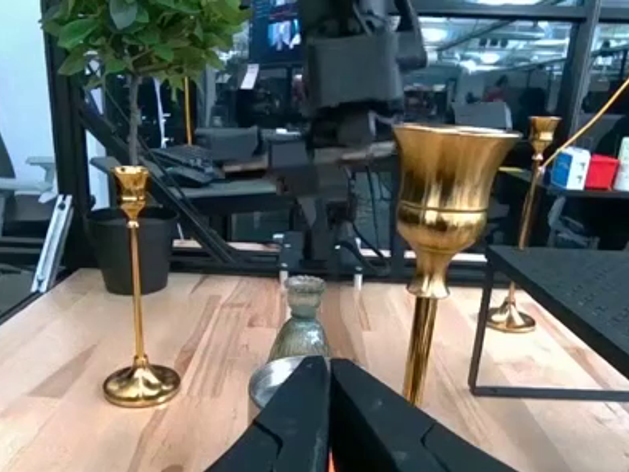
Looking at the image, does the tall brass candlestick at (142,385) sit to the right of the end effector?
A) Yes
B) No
B)
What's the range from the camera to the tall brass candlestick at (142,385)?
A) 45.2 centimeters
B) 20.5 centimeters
A)
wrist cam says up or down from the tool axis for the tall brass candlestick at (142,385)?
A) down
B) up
A)
